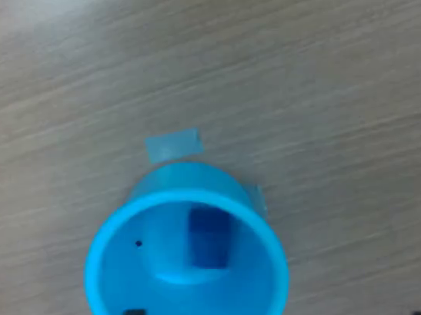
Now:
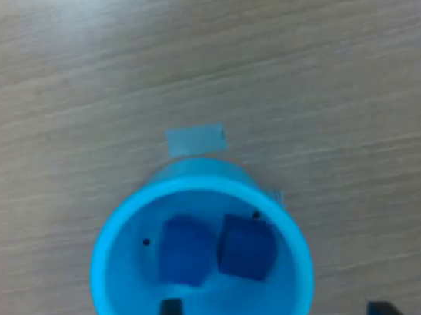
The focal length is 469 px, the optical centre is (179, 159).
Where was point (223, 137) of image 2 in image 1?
[200, 140]
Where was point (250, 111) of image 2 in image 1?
[222, 113]
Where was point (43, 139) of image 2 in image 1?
[30, 158]
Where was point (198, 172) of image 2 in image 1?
[175, 183]
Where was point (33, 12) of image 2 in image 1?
[6, 40]
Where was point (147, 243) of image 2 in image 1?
[139, 244]
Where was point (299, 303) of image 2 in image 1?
[277, 293]
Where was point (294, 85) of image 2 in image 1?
[261, 86]
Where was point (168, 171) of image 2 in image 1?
[150, 179]
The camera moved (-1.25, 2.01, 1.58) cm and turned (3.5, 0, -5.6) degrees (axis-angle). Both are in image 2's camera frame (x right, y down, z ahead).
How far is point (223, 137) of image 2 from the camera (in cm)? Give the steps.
Match in image 1: (200, 140)
Lens distortion: small
Without the rotation = (200, 140) rotated by (-3.5, 0, 5.6) degrees = (200, 171)
Shift in y = 171 - 137 = 34 px
Pixels from centre = 171 - 159 = 12 px
Depth = (focal length × move down - pixels from centre × move ahead) / shift = (469 × 2.01 - 12 × 1.58) / 34 = (942.69 - 18.96) / 34 = 923.73 / 34 = 27.2 cm
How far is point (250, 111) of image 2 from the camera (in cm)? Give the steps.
Match in image 1: (222, 113)
Lens distortion: small
Without the rotation = (222, 113) rotated by (-3.5, 0, 5.6) degrees = (225, 146)
Shift in y = 146 - 111 = 35 px
Pixels from centre = 146 - 159 = -13 px
Depth = (focal length × move down - pixels from centre × move ahead) / shift = (469 × 2.01 - (-13) × 1.58) / 35 = (942.69 - (-20.54)) / 35 = 963.23 / 35 = 27.5 cm
